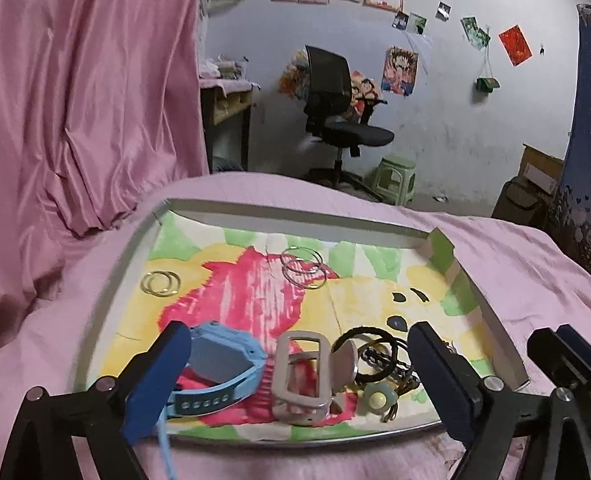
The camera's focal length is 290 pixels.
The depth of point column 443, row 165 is 2.1 m.
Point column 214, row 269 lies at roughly 0.3 m from the camera.
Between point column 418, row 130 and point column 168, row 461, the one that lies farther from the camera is point column 418, row 130.
